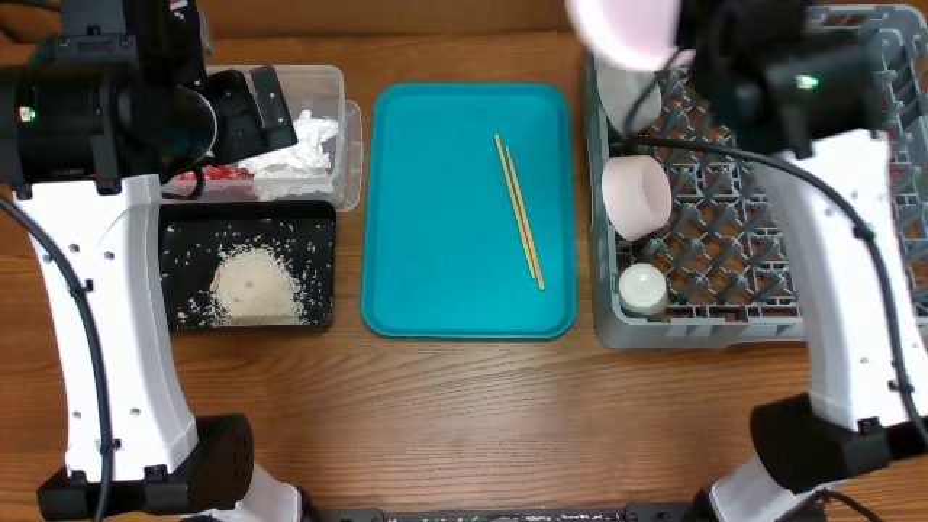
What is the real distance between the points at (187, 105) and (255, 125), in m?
0.066
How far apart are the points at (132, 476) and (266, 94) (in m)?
0.305
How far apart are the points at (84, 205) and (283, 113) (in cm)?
21.4
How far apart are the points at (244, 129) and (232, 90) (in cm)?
3.1
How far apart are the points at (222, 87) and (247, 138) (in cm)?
4.3
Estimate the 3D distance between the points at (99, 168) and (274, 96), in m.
0.210
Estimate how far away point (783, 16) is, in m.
0.429
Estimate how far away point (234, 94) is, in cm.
52.2
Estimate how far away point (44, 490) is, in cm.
38.5
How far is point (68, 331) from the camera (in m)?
0.371
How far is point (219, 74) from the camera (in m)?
0.520
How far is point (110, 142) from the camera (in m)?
0.350
